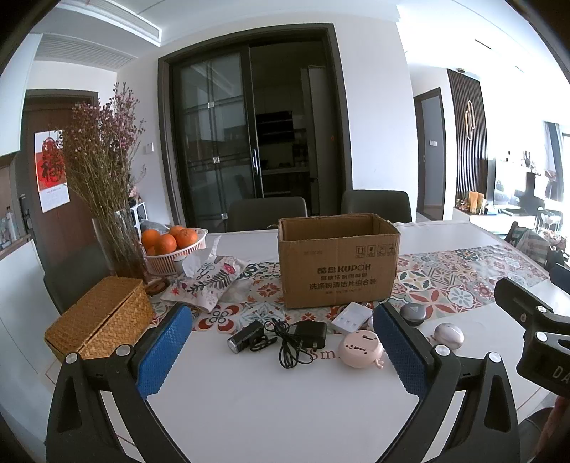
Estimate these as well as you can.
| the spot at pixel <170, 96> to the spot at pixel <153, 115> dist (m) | 0.2 |
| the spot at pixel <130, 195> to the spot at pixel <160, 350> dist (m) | 2.1 |
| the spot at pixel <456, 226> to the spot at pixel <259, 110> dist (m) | 1.8 |
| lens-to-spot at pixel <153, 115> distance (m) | 1.5 |
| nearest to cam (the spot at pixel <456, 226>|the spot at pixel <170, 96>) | spot at pixel <456, 226> |
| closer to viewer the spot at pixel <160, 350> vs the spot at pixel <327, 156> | spot at pixel <160, 350> |
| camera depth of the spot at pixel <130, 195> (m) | 1.6 |
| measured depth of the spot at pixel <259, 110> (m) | 1.7 |
